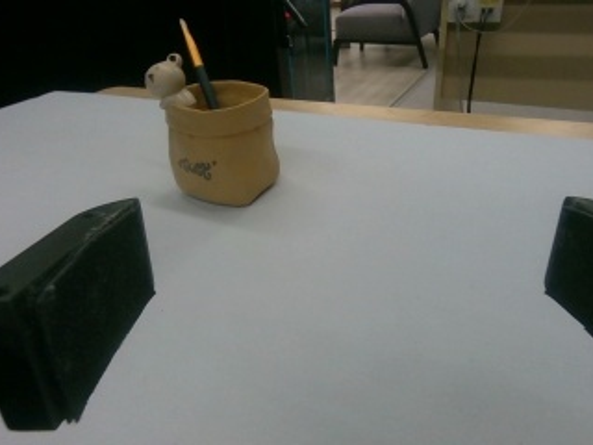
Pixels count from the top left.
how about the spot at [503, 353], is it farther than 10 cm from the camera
yep
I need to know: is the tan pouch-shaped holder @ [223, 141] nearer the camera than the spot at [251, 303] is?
nope
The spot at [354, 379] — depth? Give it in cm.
That's 17.7 cm.
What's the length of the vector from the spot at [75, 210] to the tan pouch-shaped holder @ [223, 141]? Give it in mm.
Best guess: 148 mm.
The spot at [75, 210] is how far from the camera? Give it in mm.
337 mm, roughly.
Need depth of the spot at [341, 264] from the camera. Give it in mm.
244 mm or so.
